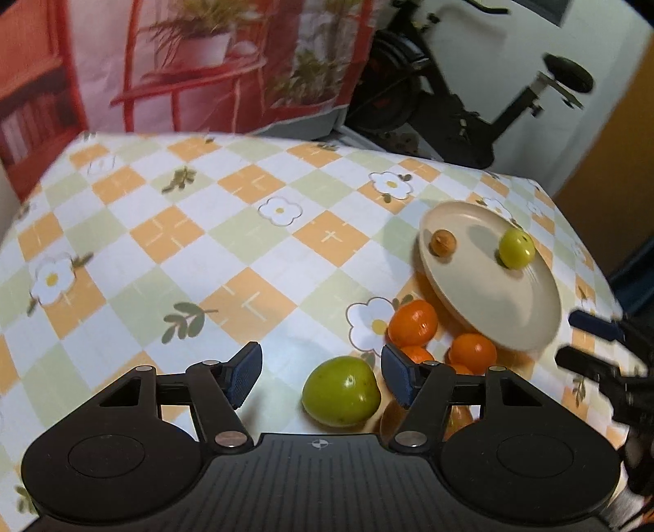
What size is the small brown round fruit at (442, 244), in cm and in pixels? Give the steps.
Actual size ~ 2.8 cm
Edges: (437, 256), (449, 231)
Size in pixels = sqrt((449 - 437)**2 + (256 - 231)**2) = 28 px
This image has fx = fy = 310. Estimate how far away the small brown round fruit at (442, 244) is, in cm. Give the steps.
Distance = focal length * actual size / size in pixels = 310 * 2.8 / 28 = 31.0 cm
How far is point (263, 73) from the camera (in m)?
0.745
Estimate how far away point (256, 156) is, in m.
0.353
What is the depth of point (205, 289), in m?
0.235
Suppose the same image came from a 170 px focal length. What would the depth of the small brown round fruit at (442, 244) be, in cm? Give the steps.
Distance = focal length * actual size / size in pixels = 170 * 2.8 / 28 = 17.0 cm
